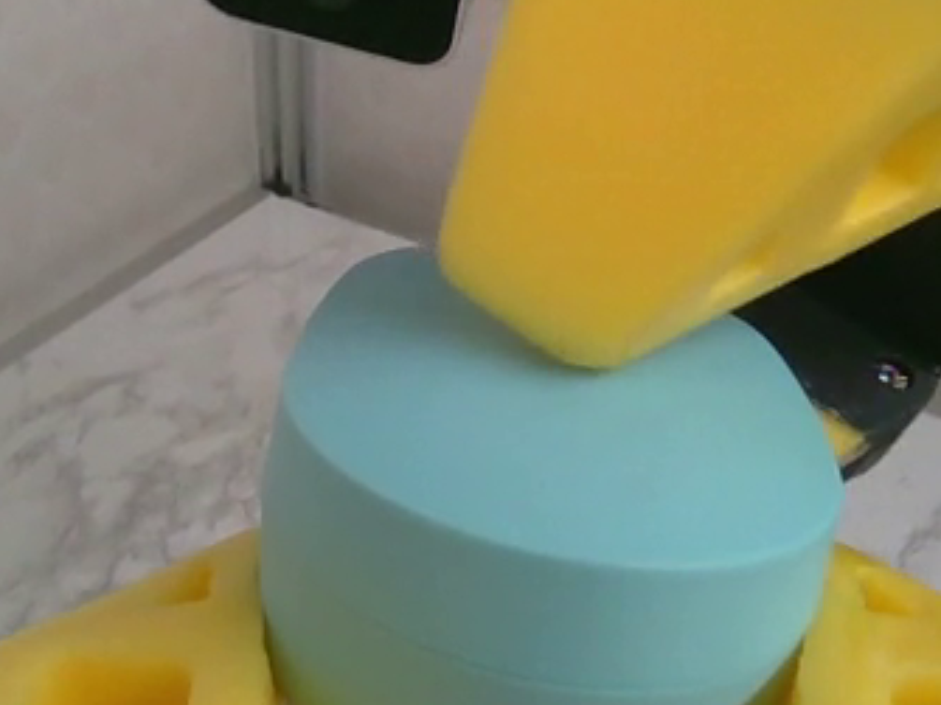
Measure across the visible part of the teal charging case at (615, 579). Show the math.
Actual span ≈ 3.5 cm
Opposite edges: (265, 503), (808, 622)
Span in pixels = √((808 - 265)² + (622 - 503)²) = 556 px
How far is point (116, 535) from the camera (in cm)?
54.6
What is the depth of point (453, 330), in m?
0.08
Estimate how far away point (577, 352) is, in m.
0.07
